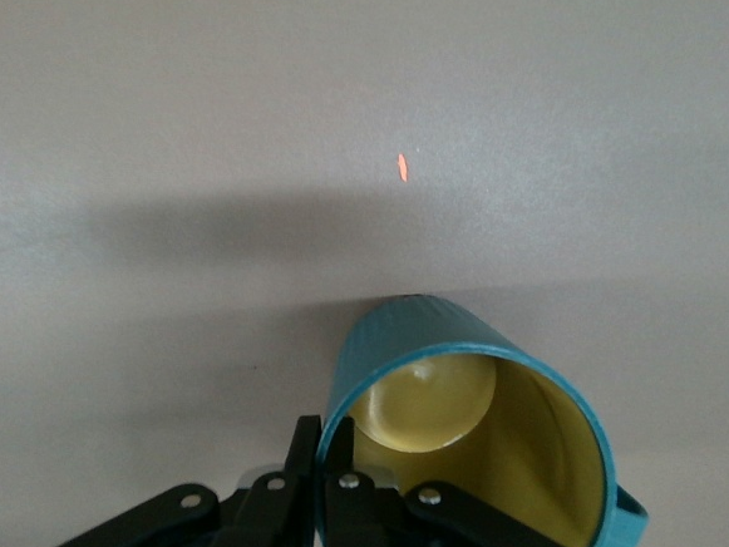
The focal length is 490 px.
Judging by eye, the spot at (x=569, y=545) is 14.6 cm from the camera.
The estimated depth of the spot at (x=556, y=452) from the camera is 16.2 cm.
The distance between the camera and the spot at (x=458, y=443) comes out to 20.9 cm.
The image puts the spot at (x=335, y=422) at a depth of 13.1 cm.
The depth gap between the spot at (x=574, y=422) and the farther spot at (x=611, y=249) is 5.4 cm.
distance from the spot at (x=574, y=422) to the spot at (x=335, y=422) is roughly 7.3 cm
